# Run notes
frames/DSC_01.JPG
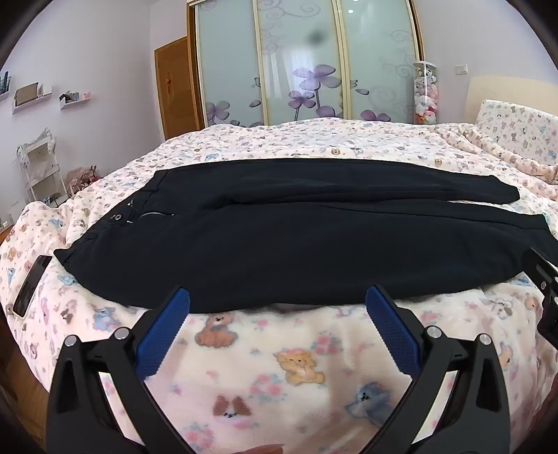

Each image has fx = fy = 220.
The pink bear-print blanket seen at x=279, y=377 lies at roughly 11 centimeters from the camera.
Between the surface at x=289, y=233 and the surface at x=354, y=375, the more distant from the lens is the surface at x=289, y=233.
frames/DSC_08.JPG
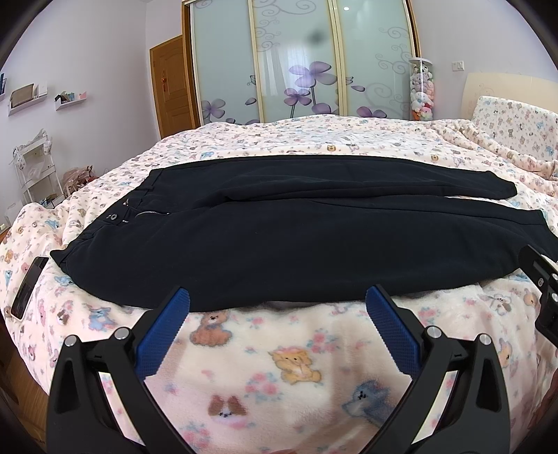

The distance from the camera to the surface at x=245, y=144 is 74 centimeters.
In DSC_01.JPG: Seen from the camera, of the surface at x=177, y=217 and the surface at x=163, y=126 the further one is the surface at x=163, y=126.
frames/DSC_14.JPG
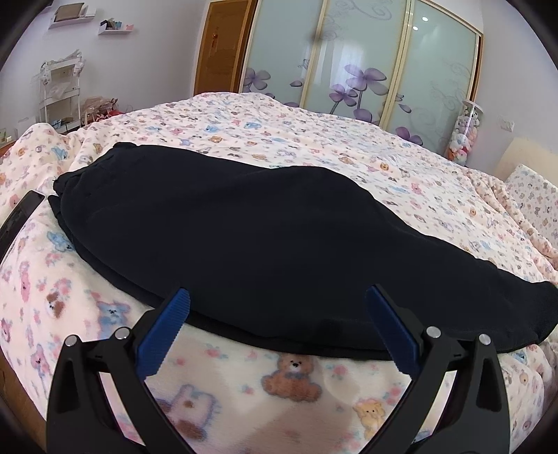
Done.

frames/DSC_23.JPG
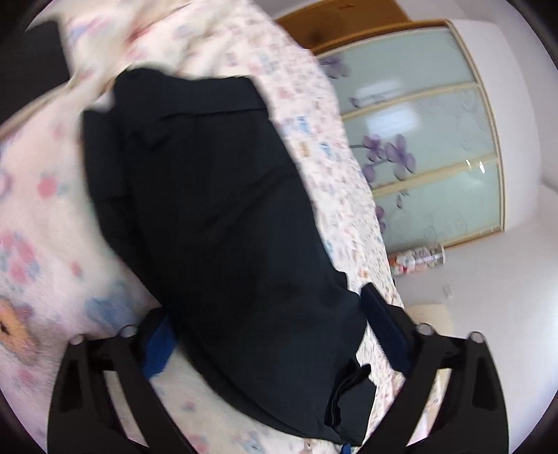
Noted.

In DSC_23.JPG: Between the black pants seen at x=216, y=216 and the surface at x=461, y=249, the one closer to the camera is the black pants seen at x=216, y=216.
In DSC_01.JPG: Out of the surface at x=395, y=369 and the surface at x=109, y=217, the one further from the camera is the surface at x=109, y=217.
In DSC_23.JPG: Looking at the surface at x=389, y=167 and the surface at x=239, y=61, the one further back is the surface at x=389, y=167.
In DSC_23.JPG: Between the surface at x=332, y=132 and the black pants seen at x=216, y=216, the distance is 69 centimeters.
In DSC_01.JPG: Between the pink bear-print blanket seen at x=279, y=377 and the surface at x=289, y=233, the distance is 16 centimeters.
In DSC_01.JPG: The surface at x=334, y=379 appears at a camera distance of 10 centimeters.
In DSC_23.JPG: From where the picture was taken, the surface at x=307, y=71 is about 53 centimeters away.
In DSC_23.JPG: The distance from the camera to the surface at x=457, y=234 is 187 centimeters.
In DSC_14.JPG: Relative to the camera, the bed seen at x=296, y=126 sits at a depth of 70 centimeters.
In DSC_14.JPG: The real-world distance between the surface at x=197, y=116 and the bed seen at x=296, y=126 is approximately 35 centimeters.
